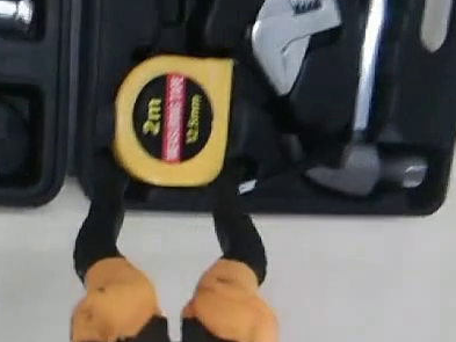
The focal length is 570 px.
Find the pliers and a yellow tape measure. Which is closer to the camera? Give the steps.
Pliers: pixel (117, 296), depth ≈ 12.2 cm
Yellow tape measure: pixel (173, 121), depth ≈ 26.8 cm
Compare the depths: 12.2 < 26.8
Closer to the camera: pliers
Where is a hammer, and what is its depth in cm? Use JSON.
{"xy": [364, 154], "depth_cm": 30.6}
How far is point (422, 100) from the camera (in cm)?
31.4
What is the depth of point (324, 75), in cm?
29.3
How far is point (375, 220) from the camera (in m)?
0.376
